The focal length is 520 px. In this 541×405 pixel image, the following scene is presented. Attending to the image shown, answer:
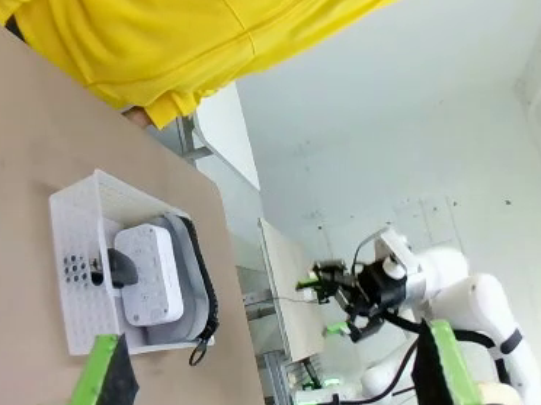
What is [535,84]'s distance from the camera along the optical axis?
3460 mm

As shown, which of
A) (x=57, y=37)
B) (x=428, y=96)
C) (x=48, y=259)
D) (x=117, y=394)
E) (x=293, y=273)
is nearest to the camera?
(x=117, y=394)

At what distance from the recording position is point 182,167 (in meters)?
1.082

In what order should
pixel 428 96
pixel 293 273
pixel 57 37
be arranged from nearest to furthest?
pixel 57 37 → pixel 293 273 → pixel 428 96

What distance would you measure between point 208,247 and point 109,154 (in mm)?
378

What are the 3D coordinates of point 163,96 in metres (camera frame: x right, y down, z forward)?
(-0.185, -0.185, 0.886)

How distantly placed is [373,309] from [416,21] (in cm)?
263.6

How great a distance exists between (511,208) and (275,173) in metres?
1.823

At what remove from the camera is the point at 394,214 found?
3767 mm

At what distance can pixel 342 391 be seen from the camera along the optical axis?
2.395 m

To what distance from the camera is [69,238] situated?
0.575 meters

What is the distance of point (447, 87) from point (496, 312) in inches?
125.02

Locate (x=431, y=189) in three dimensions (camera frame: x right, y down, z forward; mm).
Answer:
(1185, -95, 3745)

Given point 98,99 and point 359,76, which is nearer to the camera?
point 98,99

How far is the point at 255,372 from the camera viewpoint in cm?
115.5

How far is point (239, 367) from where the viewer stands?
1.065 meters

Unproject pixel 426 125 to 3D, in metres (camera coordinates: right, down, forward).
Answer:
(1.205, -0.588, 3.887)

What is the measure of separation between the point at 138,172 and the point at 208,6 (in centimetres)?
30.7

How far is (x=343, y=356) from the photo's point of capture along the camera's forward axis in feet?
11.046

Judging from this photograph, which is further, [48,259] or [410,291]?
[410,291]

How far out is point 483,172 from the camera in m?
3.683

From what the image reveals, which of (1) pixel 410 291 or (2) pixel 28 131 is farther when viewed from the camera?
(1) pixel 410 291

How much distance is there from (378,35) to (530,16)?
1.051 m
